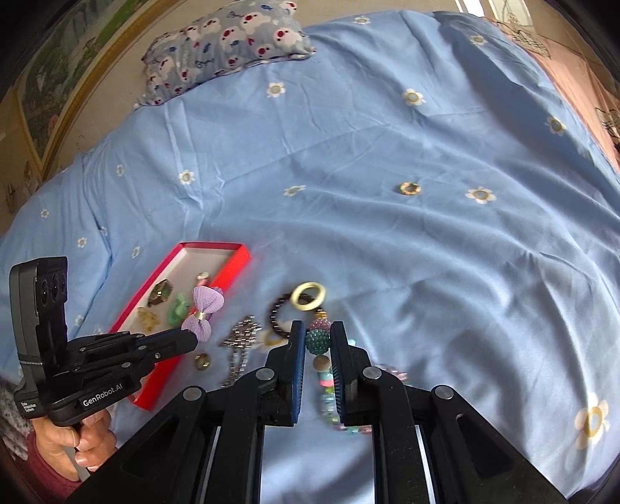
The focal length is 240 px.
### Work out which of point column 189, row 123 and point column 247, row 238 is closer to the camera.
Point column 247, row 238, it seems.

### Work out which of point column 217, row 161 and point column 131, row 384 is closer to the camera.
Point column 131, row 384, it seems.

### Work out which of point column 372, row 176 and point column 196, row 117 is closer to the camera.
Point column 372, row 176, it seems.

